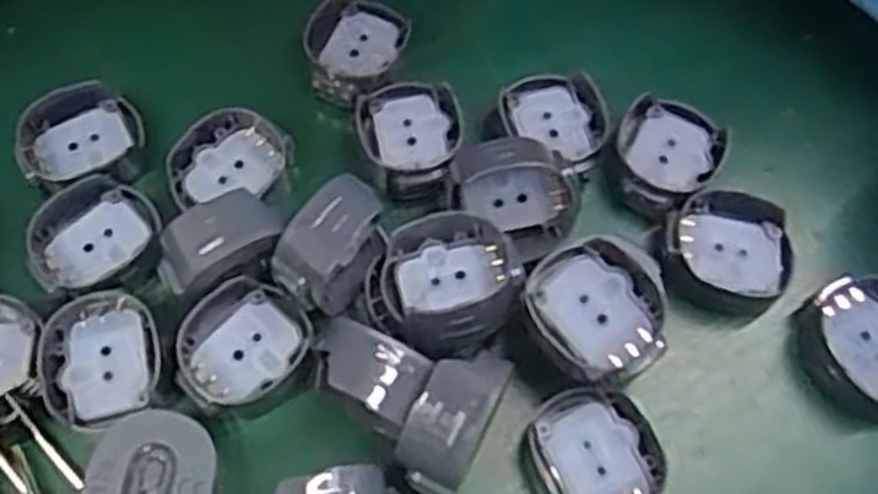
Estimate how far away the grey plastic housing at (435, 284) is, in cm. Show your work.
Edge pixels: (366, 284), (522, 284)
Real span ≈ 3.3 cm
Span in the image = 522 − 366 = 156 px
Focal length ≈ 940 px
Depth = focal length × real span ÷ span in the image = 940 × 3.3 ÷ 156 = 19.9 cm
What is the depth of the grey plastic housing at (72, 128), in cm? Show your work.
Edge pixels: (16, 135), (144, 135)
Real span ≈ 3.0 cm
Span in the image = 144 − 16 = 128 px
Depth = focal length × real span ÷ span in the image = 940 × 3.0 ÷ 128 = 22.0 cm
